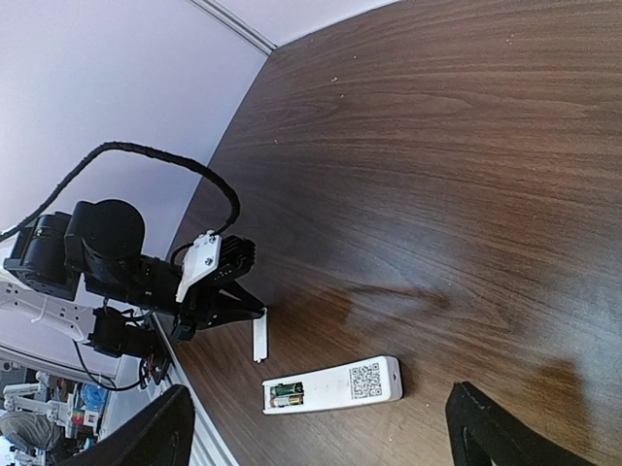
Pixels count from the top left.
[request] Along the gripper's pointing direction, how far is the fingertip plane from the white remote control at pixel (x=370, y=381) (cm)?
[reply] 10.4 centimetres.
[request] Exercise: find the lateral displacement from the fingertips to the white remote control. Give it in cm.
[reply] 4.0 centimetres to the right.
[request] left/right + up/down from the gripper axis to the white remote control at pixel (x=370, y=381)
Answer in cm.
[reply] 4.0 centimetres to the right, then 11.0 centimetres down.
